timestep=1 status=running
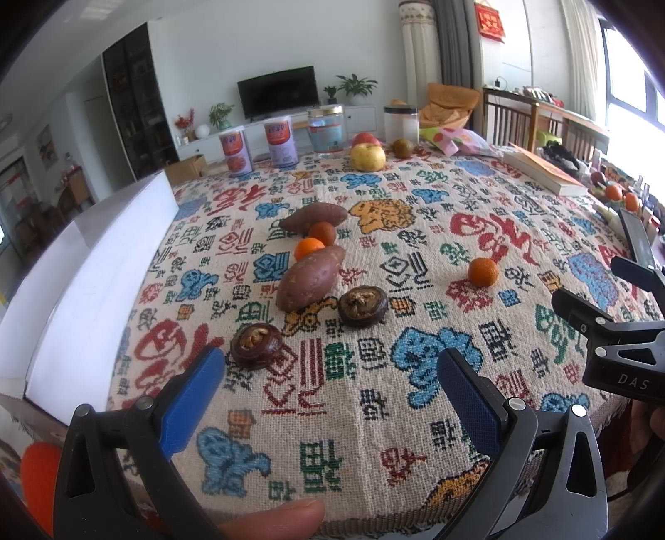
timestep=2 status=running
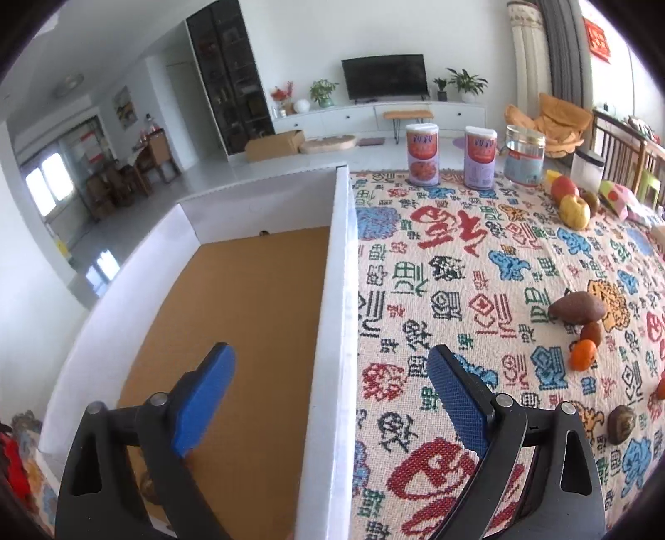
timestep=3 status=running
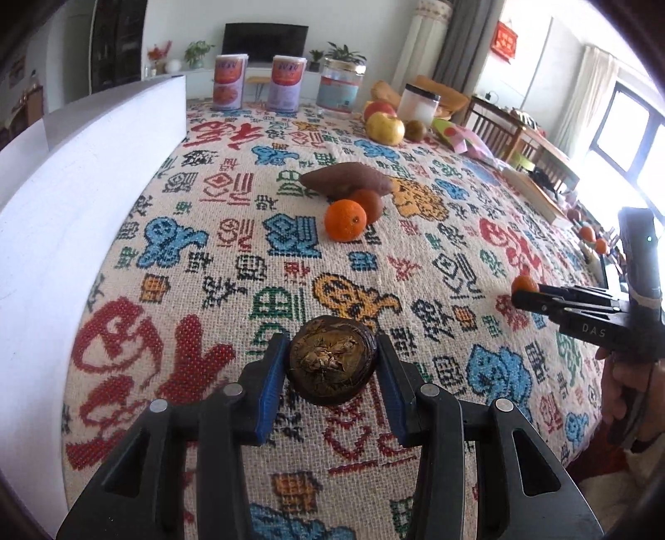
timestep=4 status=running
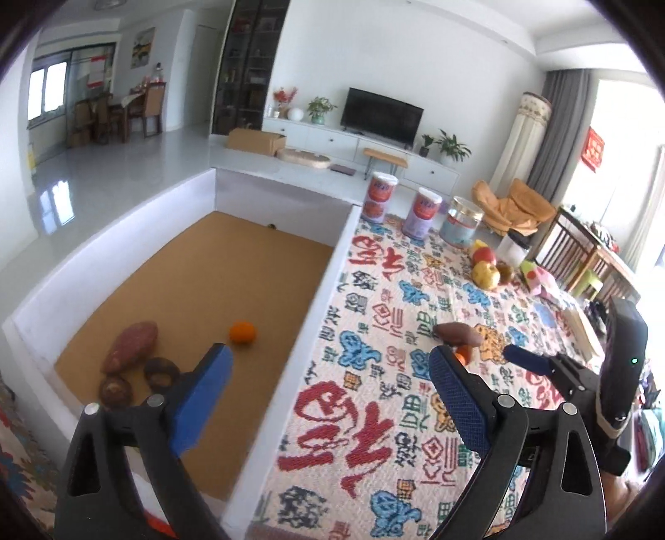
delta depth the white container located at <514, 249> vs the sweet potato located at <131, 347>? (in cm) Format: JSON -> {"answer_cm": 35.0}
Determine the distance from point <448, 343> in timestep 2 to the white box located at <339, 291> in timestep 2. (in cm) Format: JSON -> {"answer_cm": 13.7}
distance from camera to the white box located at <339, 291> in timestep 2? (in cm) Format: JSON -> {"answer_cm": 17.1}
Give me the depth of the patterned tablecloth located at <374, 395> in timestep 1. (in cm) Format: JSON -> {"answer_cm": 16.8}
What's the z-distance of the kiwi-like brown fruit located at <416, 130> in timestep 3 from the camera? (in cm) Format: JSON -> {"answer_cm": 44.2}
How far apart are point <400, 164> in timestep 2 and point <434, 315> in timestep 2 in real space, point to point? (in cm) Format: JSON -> {"answer_cm": 193.3}
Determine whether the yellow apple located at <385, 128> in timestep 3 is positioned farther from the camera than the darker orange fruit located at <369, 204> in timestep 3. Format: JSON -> {"answer": true}
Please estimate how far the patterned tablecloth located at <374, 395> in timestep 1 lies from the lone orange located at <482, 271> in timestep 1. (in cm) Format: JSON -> {"answer_cm": 15.3}
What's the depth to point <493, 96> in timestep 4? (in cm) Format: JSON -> {"answer_cm": 196.8}
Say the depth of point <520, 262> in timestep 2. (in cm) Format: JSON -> {"answer_cm": 27.7}
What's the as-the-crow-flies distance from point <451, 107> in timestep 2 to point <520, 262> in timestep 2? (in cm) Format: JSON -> {"answer_cm": 262.0}
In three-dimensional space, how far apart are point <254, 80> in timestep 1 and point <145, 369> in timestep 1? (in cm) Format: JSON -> {"answer_cm": 309.1}
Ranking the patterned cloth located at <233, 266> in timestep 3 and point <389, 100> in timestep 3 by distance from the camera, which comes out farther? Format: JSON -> {"answer": "point <389, 100> in timestep 3"}
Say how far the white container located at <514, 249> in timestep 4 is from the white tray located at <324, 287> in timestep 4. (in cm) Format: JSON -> {"answer_cm": 58.8}
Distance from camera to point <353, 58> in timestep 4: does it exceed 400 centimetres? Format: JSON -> {"answer": false}
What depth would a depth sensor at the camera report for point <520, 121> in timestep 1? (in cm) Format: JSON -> {"answer_cm": 134.8}
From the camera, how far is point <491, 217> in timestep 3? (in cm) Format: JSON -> {"answer_cm": 31.4}
